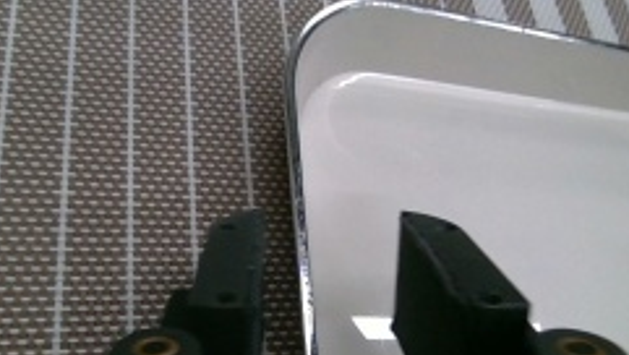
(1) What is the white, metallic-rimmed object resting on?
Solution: It is resting on a striped woven surface.
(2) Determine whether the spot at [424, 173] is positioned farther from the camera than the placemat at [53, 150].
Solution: yes
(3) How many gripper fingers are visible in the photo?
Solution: Two gripper fingers are visible.
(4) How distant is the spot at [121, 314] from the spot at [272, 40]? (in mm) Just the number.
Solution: 78
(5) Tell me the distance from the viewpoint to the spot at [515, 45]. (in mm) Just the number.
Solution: 155
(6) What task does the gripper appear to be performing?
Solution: The gripper appears to be positioning its open fingers on either side of the tray's rim, possibly to grasp it.
